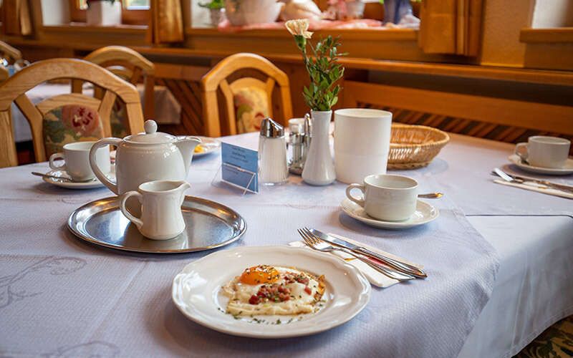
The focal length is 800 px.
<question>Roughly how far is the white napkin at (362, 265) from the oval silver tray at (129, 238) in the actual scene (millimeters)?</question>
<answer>338 millimeters.</answer>
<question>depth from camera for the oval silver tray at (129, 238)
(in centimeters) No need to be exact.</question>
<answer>114 centimeters.</answer>
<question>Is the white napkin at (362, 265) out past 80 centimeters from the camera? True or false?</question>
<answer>True.</answer>
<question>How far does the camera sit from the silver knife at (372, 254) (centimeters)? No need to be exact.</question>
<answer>109 centimeters.</answer>
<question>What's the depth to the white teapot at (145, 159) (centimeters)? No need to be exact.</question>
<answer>118 centimeters.</answer>
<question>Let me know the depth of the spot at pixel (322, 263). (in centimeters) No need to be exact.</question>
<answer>104 centimeters.</answer>
